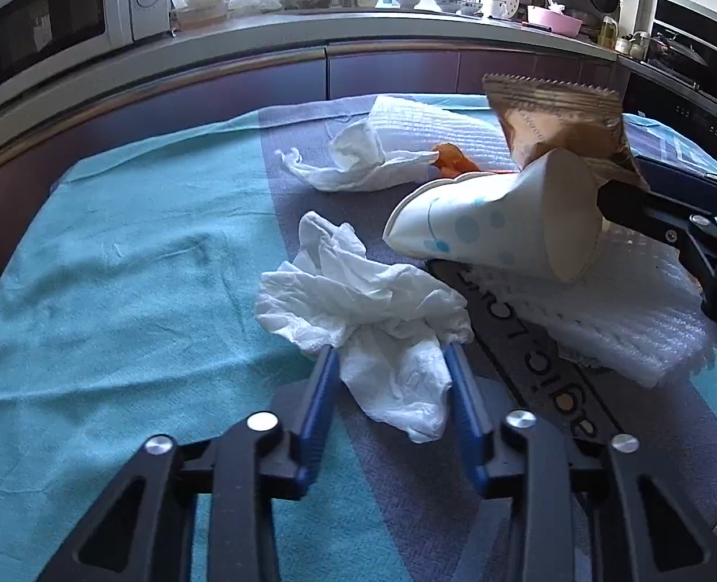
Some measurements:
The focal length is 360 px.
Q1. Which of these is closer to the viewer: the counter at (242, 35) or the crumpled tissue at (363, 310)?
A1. The crumpled tissue is the nearer one.

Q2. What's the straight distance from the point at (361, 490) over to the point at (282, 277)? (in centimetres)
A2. Approximately 8.8 centimetres.

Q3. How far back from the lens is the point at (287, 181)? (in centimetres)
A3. Its depth is about 23.5 centimetres.

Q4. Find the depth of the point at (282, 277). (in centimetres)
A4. About 14.4 centimetres from the camera.

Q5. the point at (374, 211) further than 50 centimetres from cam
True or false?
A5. False.

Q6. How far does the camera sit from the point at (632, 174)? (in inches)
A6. The point at (632, 174) sits about 4.0 inches away.

